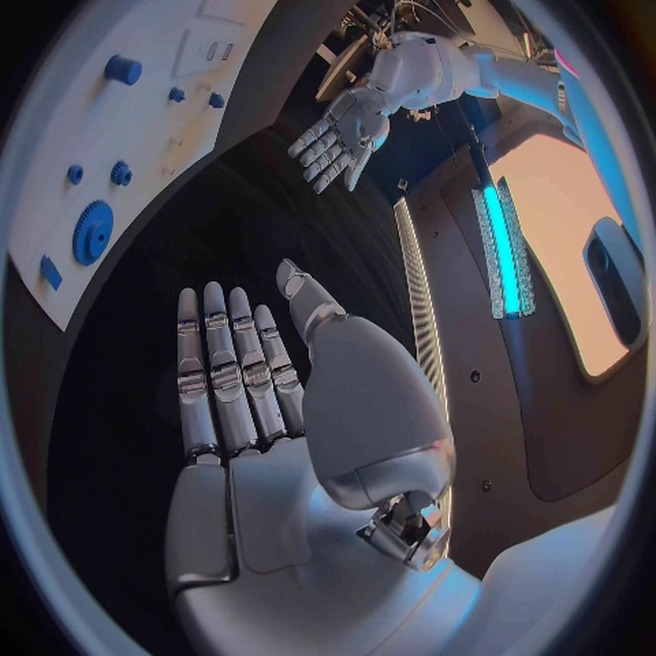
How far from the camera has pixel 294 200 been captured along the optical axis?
2.880ft

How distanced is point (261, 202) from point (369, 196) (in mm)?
1539

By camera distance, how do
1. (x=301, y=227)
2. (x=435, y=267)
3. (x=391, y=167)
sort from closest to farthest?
(x=301, y=227), (x=435, y=267), (x=391, y=167)

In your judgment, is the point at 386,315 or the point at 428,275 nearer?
the point at 386,315

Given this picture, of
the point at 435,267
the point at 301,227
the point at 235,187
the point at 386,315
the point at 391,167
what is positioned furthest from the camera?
the point at 391,167

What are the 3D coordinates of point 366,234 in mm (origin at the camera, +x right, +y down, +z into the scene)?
(353, -606, 1386)

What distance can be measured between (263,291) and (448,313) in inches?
54.97

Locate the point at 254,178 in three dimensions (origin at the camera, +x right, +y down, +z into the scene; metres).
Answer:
(-0.322, -0.565, 0.722)

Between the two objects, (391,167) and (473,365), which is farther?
(391,167)

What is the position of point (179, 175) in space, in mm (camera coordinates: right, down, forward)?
(-273, -232, 239)

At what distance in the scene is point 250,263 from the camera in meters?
0.590

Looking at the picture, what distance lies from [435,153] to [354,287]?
236.2cm

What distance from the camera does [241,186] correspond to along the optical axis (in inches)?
25.49

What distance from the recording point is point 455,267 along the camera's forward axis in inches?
52.67

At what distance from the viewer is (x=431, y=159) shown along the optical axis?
1.883 metres

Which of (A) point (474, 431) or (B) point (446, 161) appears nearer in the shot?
(A) point (474, 431)

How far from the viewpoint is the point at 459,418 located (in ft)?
3.160

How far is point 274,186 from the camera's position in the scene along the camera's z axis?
79.9cm

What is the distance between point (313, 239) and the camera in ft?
2.920

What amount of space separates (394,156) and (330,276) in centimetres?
221.1

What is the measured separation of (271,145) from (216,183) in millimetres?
595

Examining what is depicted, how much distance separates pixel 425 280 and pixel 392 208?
1.340 metres

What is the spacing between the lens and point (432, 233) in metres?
1.666
